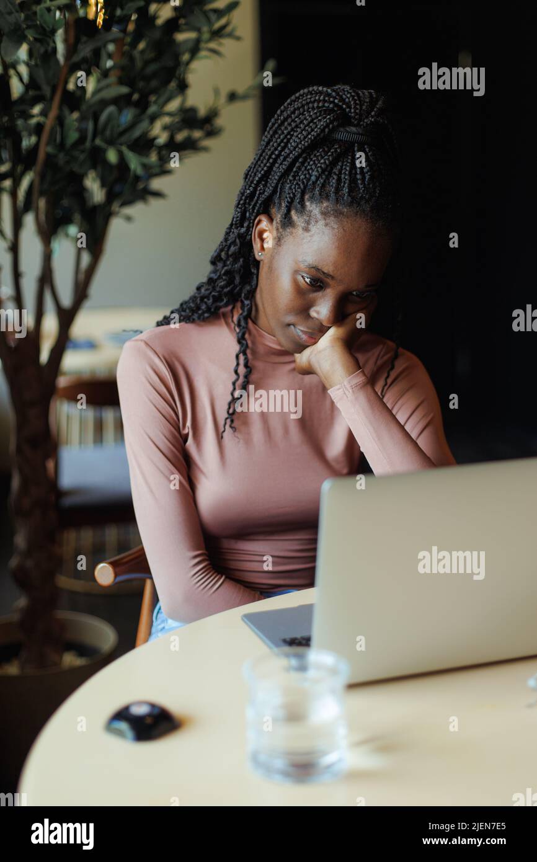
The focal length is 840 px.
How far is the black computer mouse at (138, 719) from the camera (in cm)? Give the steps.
Edge pixels: (105, 725), (180, 725)
Actual span ≈ 6.6 cm
Span in the image = 180 - 105 = 75 px
Depth = focal length * actual span / span in the image = 840 * 6.6 / 75 = 73.9 cm
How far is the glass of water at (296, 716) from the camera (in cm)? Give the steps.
Edge pixels: (299, 650), (299, 783)
Actual span ≈ 10.8 cm
Span in the image = 783 - 650 = 133 px
Depth = focal length * actual span / span in the image = 840 * 10.8 / 133 = 68.2 cm
